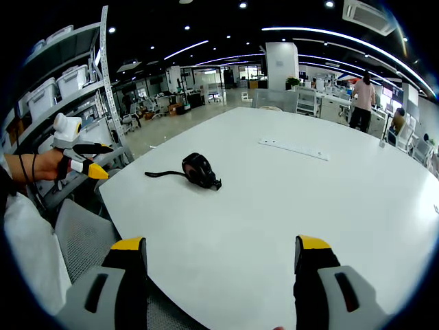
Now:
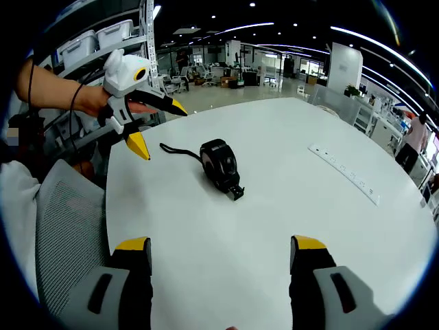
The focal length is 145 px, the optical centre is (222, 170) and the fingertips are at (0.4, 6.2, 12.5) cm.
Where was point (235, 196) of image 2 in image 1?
[216, 187]
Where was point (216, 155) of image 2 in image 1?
[195, 162]
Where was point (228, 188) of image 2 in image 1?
[210, 183]
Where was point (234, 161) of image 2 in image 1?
[208, 163]
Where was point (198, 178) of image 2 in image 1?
[185, 186]
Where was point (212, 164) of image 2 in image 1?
[194, 170]
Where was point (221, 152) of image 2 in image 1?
[198, 160]
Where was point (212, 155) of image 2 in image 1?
[193, 164]
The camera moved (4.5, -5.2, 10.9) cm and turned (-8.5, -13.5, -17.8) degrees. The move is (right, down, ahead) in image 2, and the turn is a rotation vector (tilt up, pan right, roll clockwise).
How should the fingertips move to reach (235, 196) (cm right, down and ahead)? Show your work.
Match in image 1: (216, 187)
Lens distortion: small
Corrected for the turn = (216, 187) rotated by (8.5, 13.5, 17.8) degrees = (248, 168)
Shift in y = 168 − 196 = -28 px
Pixels from centre = 168 − 170 = -2 px
Depth = (focal length × move down − pixels from centre × move ahead) / shift = (145 × (-5.2) − (-2) × 10.9) / (-28) = (-754 − (-21.8)) / (-28) = -732.2 / (-28) = 26.2 cm
Right of the camera = (x − centre x) × depth / focal length = (235 − 222) × 26.2 / 145 = 2.3 cm
Down from the camera = (y − centre y) × depth / focal length = (196 − 170) × 26.2 / 145 = 4.7 cm
From the fingertips = (right, down, depth) − fingertips = (2.3, 4.7, 26.2) − (0.4, 6.2, 12.5) = (1.9, -1.5, 13.7) cm
Would the fingertips close on that exact spot? no
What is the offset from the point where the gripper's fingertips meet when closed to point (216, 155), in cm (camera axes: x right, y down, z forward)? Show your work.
Match in image 1: (195, 162)
Lens distortion: small
Corrected for the turn = (195, 162) rotated by (8.5, 13.5, 17.8) degrees = (236, 138)
Shift in x = 236 − 216 = 20 px
Pixels from centre = 236 − 222 = 14 px
Depth = (focal length × move right − pixels from centre × move ahead) / shift = (145 × 4.5 − 14 × 10.9) / 20 = (652.5 − 152.6) / 20 = 499.9 / 20 = 25.0 cm
Right of the camera = (x − centre x) × depth / focal length = (216 − 222) × 25.0 / 145 = -1.0 cm
Down from the camera = (y − centre y) × depth / focal length = (155 − 170) × 25.0 / 145 = -2.6 cm
From the fingertips = (right, down, depth) − fingertips = (-1.0, -2.6, 25.0) − (0.4, 6.2, 12.5) = (-1.4, -8.8, 12.5) cm
Would the fingertips close on that exact spot? no
